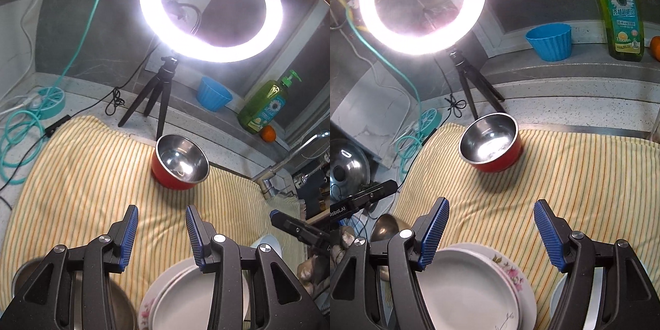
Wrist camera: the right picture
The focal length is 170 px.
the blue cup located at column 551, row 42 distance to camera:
26.1 centimeters
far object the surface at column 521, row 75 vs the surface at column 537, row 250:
The surface at column 521, row 75
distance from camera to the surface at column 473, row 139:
31.7 centimeters
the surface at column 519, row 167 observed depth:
28.6 centimeters
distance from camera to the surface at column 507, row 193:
27.0 centimeters
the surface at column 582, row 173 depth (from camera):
23.0 centimeters
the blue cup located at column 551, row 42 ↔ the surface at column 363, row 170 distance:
81.7 centimeters
